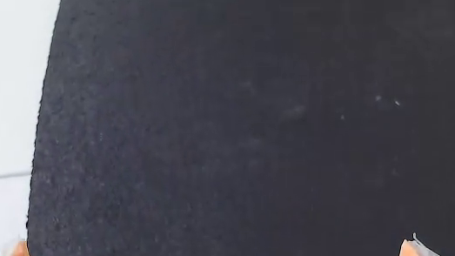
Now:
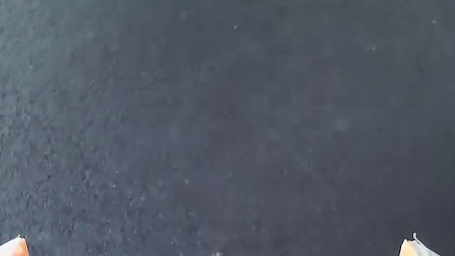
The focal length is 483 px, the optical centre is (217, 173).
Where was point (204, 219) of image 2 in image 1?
[367, 78]
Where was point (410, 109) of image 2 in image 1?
out of view
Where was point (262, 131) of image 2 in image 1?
[398, 29]
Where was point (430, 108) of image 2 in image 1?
out of view
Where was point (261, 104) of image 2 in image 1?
[395, 14]
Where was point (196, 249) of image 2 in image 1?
[363, 97]
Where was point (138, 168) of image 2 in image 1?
[317, 46]
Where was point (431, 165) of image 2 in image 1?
out of view
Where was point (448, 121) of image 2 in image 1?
out of view
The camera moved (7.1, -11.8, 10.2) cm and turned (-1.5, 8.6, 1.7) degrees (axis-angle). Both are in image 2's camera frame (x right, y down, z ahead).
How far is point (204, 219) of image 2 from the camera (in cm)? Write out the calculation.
Same point in image 1: (367, 78)
Lens distortion: too large to triangulate
Estimated depth: about 28.4 cm
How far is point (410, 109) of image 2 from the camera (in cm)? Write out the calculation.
Same point in image 1: out of view, so can't triangulate
Estimated depth: about 31.3 cm
